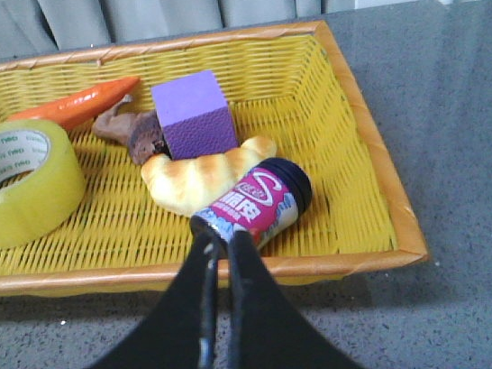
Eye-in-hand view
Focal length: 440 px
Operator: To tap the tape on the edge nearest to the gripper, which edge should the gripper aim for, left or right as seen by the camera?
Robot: Right.
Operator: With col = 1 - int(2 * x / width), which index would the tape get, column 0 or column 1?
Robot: Column 1.
